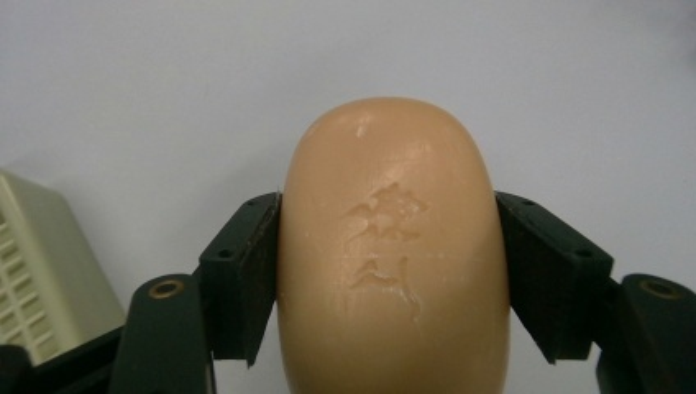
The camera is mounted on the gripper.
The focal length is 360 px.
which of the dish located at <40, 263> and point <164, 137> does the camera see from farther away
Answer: Point <164, 137>.
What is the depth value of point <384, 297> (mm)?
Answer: Approximately 71 mm.
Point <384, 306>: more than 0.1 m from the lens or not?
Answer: No.
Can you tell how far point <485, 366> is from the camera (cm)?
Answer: Approximately 7.4 cm.
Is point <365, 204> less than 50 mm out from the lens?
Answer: No.
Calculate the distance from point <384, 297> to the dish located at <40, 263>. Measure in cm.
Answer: Approximately 14.0 cm.
